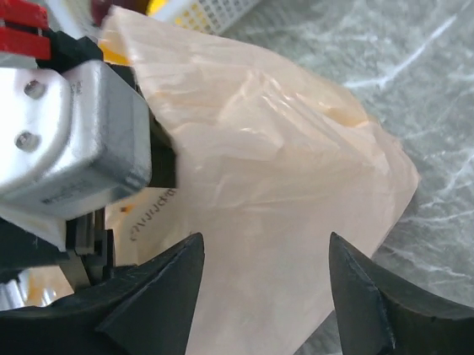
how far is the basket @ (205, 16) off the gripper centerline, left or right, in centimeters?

7.5 cm left.

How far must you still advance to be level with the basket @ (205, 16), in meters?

About 0.302 m.

